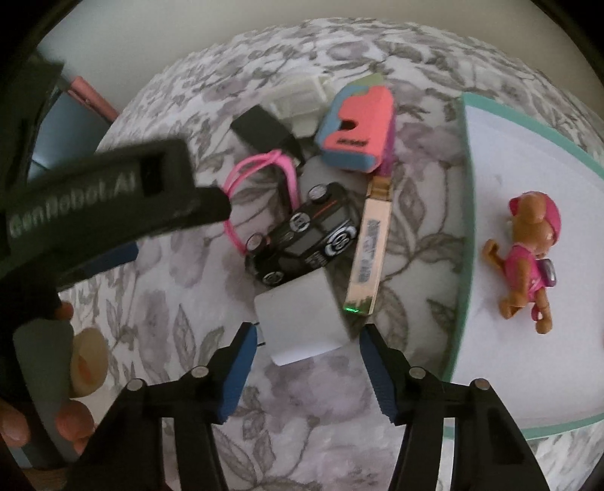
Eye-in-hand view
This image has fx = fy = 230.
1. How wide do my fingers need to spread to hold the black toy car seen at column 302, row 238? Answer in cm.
Just about 3.1 cm.
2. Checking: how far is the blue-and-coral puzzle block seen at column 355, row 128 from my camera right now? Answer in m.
Roughly 0.112 m.
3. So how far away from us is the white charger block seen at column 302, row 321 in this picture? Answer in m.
Approximately 0.110 m.
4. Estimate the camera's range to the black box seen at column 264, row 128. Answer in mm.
135 mm.
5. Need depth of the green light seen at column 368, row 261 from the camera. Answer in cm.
About 11.5 cm from the camera.
